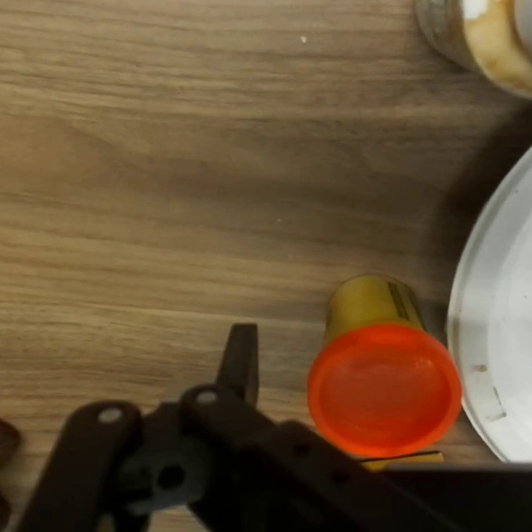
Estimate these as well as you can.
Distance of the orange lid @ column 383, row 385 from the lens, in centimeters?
~17.3 centimeters.

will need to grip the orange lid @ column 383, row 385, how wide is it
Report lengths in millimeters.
~49 millimeters.

